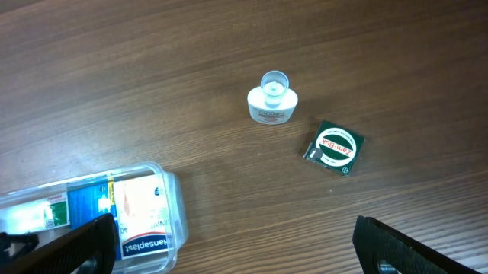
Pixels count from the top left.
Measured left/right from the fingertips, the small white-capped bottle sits 1.3 inches to the right.
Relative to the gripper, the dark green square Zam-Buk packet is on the right.
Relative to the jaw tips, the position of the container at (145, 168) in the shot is higher.
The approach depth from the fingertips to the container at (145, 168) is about 10.7 inches.
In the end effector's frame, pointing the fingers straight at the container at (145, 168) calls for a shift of 6.3 inches to the left and 5.7 inches down.
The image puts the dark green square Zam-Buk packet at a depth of 14.0 inches.
